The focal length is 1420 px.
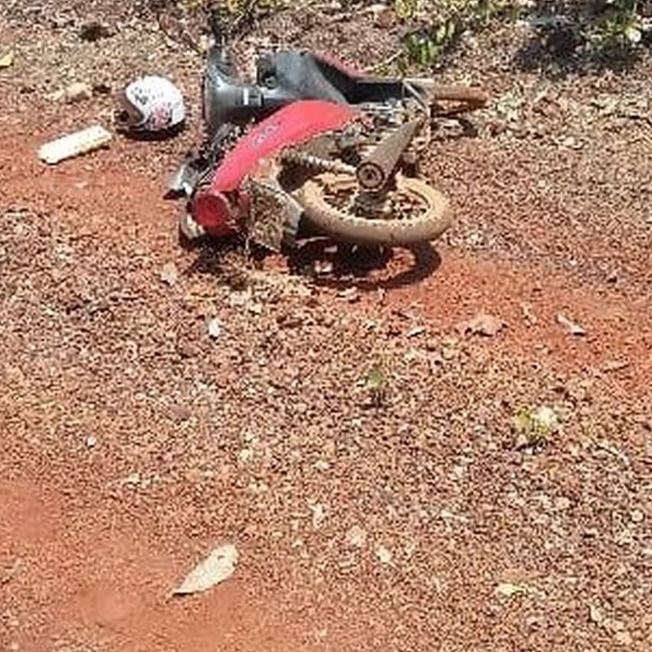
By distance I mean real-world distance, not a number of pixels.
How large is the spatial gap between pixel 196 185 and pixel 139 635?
7.96ft

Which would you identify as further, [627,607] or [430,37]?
[430,37]

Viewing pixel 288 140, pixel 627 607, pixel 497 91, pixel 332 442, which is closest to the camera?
pixel 627 607

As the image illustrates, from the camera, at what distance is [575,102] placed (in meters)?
6.78

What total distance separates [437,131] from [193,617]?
10.7ft

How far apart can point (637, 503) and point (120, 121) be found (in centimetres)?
379

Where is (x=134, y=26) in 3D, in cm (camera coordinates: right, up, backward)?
(-113, 177, -832)

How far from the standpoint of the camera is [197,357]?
16.7 feet

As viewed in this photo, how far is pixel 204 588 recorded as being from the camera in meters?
4.07

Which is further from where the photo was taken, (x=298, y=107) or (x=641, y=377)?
(x=298, y=107)

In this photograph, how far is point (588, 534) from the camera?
411 centimetres

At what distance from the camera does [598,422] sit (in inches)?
179

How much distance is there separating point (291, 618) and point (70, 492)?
934mm

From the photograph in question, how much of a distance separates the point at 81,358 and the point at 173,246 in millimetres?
835

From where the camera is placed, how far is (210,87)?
6134 mm

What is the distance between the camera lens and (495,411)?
4622mm

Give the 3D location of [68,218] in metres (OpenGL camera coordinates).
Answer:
(-1.12, 0.47, -6.16)

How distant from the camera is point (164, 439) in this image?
4.69m

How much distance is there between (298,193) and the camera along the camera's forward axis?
212 inches

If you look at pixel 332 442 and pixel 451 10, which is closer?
pixel 332 442

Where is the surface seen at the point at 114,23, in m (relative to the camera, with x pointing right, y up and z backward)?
(-1.26, 1.80, -8.39)

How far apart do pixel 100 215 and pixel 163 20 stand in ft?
8.19

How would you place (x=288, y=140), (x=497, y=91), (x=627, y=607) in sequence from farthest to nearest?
1. (x=497, y=91)
2. (x=288, y=140)
3. (x=627, y=607)
